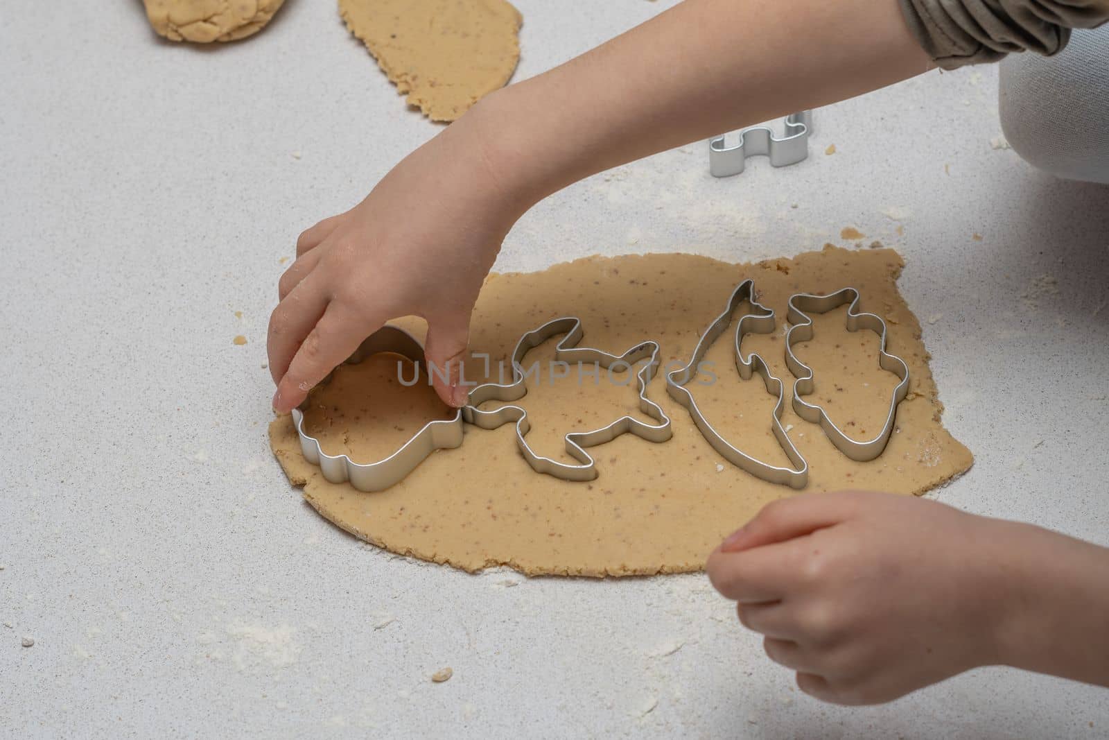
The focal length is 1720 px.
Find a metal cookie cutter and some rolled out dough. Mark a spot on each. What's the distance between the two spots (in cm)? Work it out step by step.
Metal cookie cutter: pixel (744, 368), depth ≈ 66.3 cm
Rolled out dough: pixel (635, 475), depth ≈ 64.1 cm
Difference in the image plane ≈ 5.9 cm
Depth difference = 66.3 − 64.1 = 2.2 cm
Distance = √(difference in the image plane² + depth difference²) = √(5.9² + 2.2²) = 6.3 cm
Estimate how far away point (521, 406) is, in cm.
66.5
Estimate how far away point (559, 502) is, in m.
0.635
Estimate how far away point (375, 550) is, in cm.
63.4
